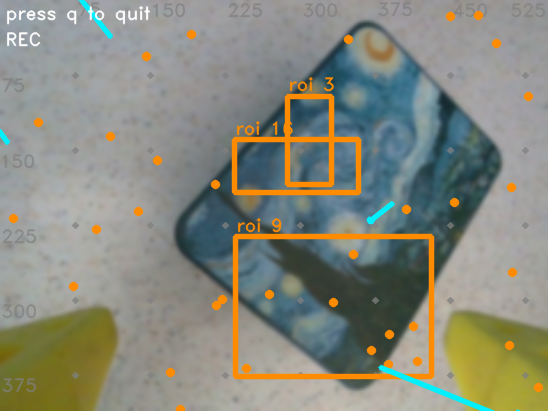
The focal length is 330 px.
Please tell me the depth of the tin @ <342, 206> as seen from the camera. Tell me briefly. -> Estimated at 17.5 centimetres.
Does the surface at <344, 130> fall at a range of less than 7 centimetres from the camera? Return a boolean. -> false
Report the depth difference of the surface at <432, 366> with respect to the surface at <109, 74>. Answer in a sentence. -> It's 3.8 centimetres deeper.
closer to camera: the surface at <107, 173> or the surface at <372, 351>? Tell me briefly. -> Should be the surface at <372, 351>.
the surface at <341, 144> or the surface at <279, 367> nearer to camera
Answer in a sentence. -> Pretty sure it's the surface at <341, 144>.
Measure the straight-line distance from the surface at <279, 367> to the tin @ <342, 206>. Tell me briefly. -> About 12.9 centimetres apart.
